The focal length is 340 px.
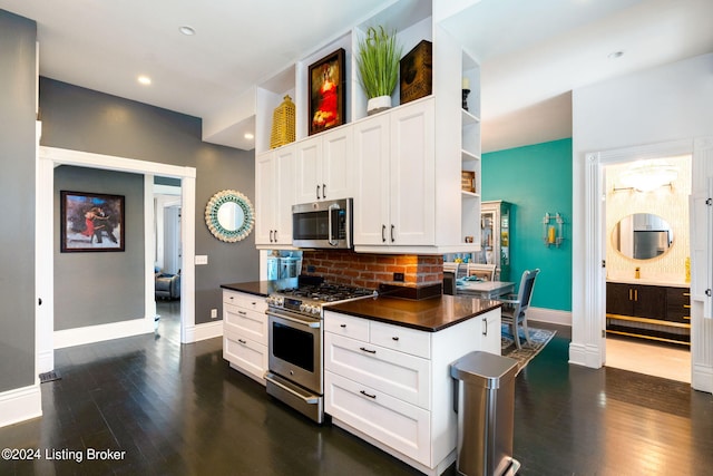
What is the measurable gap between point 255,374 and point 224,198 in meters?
2.77

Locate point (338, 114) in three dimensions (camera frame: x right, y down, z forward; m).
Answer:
(-0.16, -1.10, 3.01)

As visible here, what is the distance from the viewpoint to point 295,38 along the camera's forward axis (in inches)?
118

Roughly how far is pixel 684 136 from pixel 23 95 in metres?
5.82

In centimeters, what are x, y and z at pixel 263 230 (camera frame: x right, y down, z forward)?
(-104, -9, 378)

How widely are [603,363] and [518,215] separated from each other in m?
2.94

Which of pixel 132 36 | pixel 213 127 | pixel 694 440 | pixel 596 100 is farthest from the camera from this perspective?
pixel 213 127

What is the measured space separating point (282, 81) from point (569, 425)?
4.15 metres

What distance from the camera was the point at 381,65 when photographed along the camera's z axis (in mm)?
2658

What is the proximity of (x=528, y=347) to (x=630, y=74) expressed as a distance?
3305 mm

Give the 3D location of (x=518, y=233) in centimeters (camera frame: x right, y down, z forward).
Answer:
(295, -8, 612)

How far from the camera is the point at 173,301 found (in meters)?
7.71

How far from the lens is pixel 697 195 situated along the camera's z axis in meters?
3.03

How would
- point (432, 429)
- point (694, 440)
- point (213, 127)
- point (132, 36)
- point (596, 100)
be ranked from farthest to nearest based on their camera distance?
point (213, 127), point (596, 100), point (132, 36), point (694, 440), point (432, 429)

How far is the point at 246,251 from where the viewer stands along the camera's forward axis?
5.28 m

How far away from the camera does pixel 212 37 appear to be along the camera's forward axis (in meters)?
2.94

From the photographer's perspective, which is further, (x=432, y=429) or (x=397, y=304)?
(x=397, y=304)

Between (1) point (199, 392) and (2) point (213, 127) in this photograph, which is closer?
(1) point (199, 392)

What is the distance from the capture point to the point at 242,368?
11.3 ft

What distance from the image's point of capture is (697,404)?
9.48 feet

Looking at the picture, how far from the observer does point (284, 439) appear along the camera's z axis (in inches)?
92.4

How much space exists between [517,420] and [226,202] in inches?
176

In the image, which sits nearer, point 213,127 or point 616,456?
point 616,456
